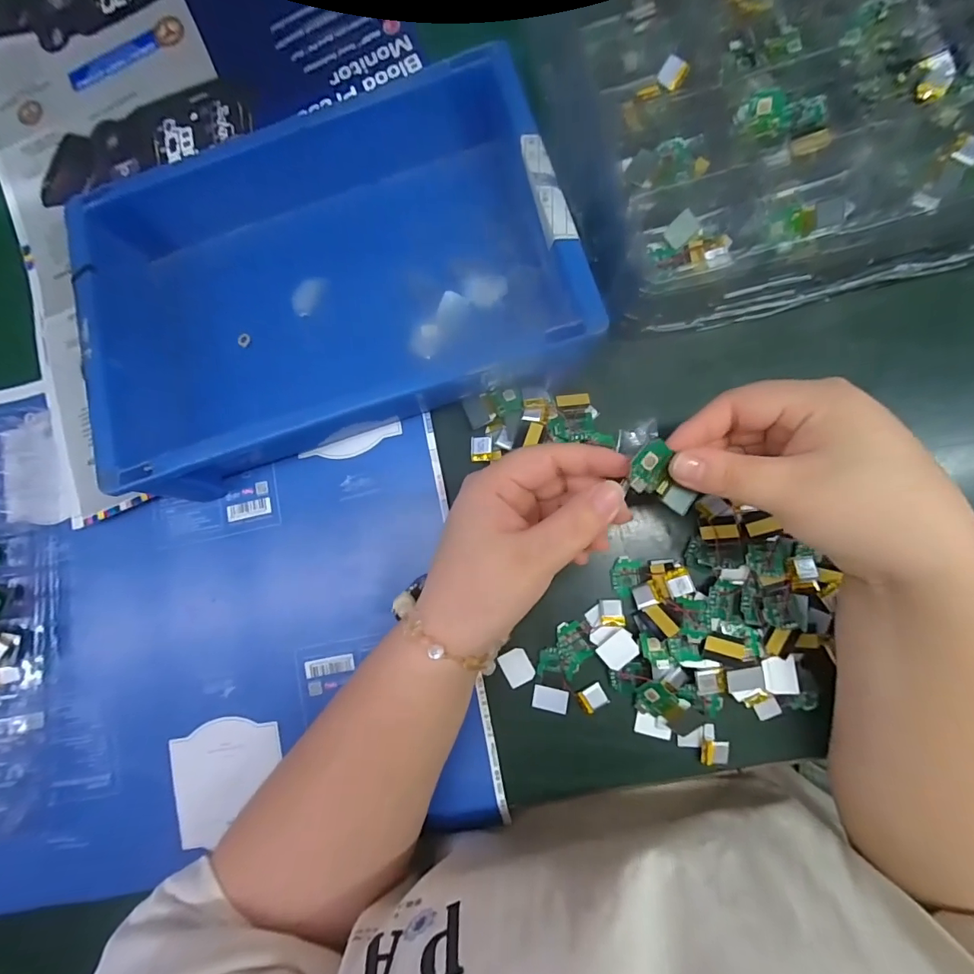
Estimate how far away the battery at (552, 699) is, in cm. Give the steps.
Endpoints: (532, 695), (568, 703)
Physical size ≈ 2.3 cm
Size in the image = √((568 - 532)² + (703 - 695)²) = 37 px
Focal length ≈ 470 px
Distance from the camera = focal length · physical size / size in the image = 470 · 2.3 / 37 = 29.2 cm
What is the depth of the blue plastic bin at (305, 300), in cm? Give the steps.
Endpoints: (83, 379), (565, 197)
Physical size ≈ 34.4 cm
Size in the image = √((565 - 83)² + (379 - 197)²) = 515 px
Distance from the camera = focal length · physical size / size in the image = 470 · 34.4 / 515 = 31.4 cm
